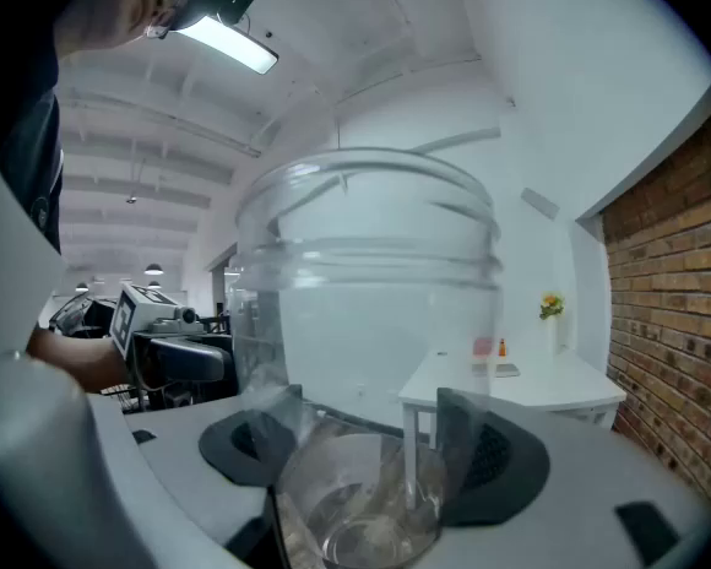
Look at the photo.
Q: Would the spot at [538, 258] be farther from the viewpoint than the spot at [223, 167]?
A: no
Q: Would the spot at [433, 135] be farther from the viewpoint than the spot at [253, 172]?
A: no
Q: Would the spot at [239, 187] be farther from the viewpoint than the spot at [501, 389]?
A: yes
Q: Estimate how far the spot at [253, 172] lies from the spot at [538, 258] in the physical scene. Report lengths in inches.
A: 138.1 in
